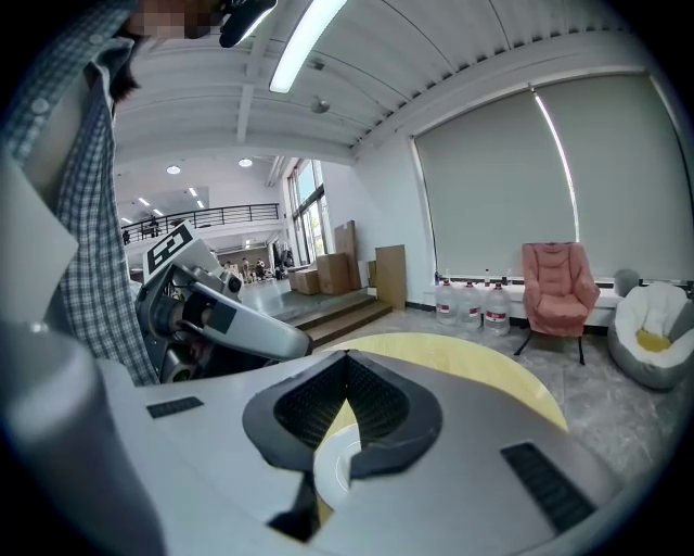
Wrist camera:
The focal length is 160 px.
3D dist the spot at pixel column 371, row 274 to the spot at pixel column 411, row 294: 2.8 ft
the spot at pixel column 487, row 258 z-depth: 5.1 ft
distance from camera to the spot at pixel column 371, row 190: 8.6 ft
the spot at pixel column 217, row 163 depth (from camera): 15.5 ft
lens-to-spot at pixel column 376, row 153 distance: 7.7 ft
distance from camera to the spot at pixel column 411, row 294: 7.8 ft
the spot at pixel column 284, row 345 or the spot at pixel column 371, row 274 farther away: The spot at pixel column 371, row 274
